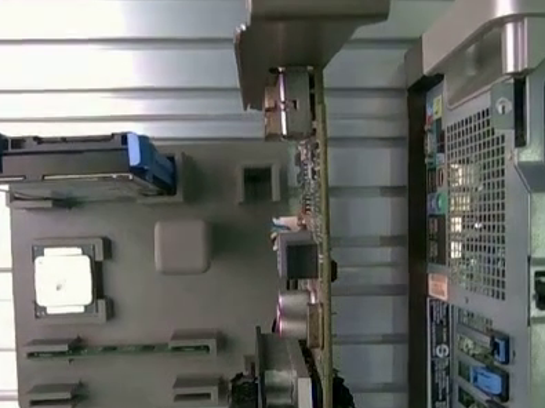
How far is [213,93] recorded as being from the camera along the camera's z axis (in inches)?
17.35

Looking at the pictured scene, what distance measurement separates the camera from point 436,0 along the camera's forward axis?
448mm

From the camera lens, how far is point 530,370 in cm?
27.0

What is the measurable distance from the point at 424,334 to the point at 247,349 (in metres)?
0.139

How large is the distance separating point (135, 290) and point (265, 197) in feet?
0.416

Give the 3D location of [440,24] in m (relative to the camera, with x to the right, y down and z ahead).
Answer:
(0.108, -0.115, 0.356)

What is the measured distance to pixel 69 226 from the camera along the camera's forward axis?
421 mm

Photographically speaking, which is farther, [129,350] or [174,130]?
[174,130]

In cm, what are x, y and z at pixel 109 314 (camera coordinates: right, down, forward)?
(-12.7, 8.7, 41.6)

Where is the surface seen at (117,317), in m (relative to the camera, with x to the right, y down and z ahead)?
(-0.122, 0.090, 0.421)

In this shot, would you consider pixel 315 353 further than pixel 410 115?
No

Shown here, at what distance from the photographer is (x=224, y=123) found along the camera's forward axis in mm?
438

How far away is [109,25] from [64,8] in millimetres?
39

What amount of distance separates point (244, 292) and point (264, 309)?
20mm

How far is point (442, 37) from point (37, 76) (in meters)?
0.306

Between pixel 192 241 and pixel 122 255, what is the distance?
157 millimetres

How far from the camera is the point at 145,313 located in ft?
1.388

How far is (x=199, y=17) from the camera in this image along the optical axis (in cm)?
44.1

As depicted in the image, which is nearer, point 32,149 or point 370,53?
point 32,149

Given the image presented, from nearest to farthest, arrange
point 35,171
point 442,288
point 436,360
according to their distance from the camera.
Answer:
point 35,171
point 442,288
point 436,360

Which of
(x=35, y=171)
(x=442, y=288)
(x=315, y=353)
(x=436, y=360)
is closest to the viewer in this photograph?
(x=315, y=353)

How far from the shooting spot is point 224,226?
0.430 m

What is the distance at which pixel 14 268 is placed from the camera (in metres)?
0.418
